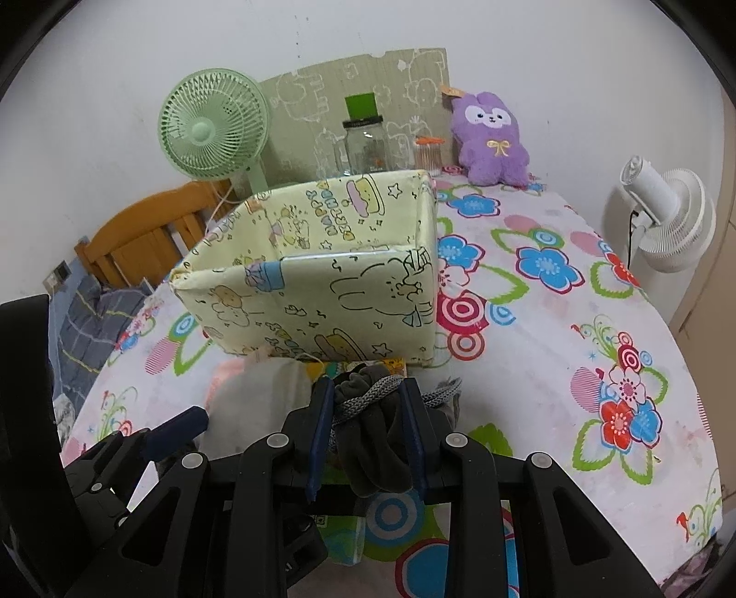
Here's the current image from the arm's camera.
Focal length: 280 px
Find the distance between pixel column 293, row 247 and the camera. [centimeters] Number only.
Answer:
32.4
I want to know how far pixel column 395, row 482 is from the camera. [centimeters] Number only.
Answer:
10.3
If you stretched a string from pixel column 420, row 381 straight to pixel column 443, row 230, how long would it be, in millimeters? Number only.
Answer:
222
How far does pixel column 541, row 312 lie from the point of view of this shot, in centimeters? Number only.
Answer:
21.7
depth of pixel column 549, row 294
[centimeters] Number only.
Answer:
23.0
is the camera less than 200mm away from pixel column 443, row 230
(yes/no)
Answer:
no
